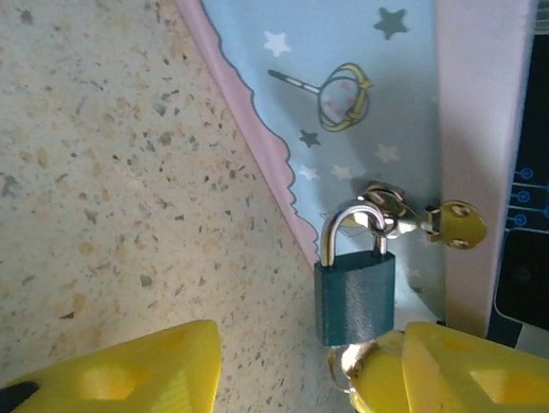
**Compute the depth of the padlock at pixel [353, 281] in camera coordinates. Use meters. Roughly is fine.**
0.11 m.

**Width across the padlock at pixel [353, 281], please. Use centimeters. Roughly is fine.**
Best guess: 2 cm.

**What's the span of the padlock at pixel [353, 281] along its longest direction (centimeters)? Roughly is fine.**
4 cm or so.

